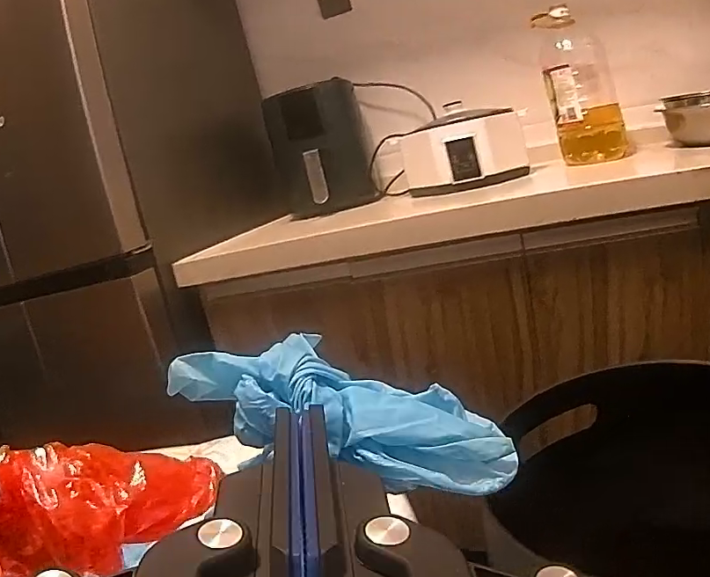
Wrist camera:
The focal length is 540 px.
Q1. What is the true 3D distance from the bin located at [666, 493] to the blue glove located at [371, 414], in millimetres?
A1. Close to 355 mm.

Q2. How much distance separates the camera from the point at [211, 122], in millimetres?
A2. Maybe 1190 mm.

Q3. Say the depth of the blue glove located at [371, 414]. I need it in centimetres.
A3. It's about 13.4 cm away.

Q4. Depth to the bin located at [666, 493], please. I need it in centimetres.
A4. Looks like 35.6 cm.

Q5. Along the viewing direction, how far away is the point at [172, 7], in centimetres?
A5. Approximately 108.3 cm.

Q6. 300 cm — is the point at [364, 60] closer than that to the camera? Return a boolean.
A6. true

